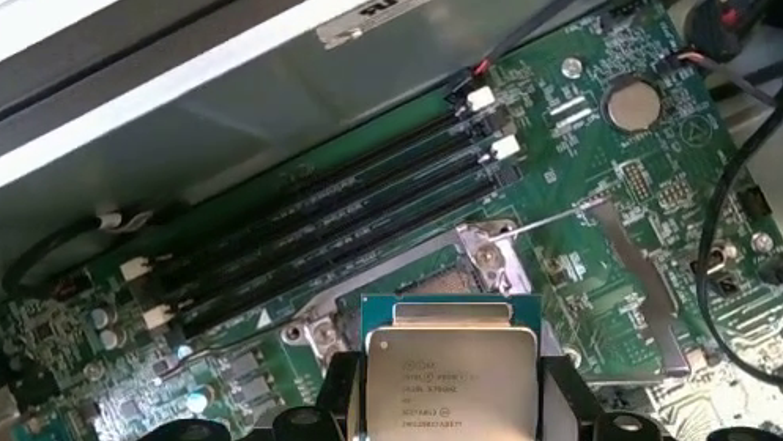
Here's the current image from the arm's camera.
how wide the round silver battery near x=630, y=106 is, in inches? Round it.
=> 1 in
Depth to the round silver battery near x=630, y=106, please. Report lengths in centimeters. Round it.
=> 24 cm
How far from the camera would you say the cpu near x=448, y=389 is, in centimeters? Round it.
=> 14 cm
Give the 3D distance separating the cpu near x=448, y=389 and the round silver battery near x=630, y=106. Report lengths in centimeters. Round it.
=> 15 cm
